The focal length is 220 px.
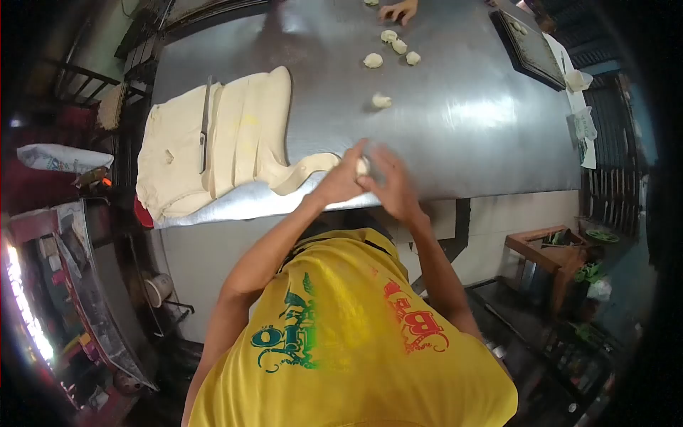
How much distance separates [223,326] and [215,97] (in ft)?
1.933

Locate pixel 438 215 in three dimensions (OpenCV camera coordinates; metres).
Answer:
(0.763, -0.002, 1.406)

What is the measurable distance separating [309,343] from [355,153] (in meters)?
0.356

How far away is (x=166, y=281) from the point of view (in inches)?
56.77

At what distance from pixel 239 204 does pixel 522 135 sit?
1.027 m

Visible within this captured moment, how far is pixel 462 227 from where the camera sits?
1470 millimetres

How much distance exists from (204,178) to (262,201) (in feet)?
0.585

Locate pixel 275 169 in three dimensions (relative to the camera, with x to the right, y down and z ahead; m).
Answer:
(-0.136, -0.114, 0.516)

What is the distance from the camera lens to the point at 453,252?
4.940 feet

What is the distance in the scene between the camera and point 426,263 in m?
0.389

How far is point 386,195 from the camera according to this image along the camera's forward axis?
40.0 cm

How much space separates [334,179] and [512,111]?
2.528ft

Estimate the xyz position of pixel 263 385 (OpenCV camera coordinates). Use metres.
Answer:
(-0.062, 0.155, 0.147)

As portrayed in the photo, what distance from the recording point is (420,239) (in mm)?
387

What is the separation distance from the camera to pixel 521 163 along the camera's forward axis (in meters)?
0.560

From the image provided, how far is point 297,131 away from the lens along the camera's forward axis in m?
0.541

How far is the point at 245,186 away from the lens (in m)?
0.559
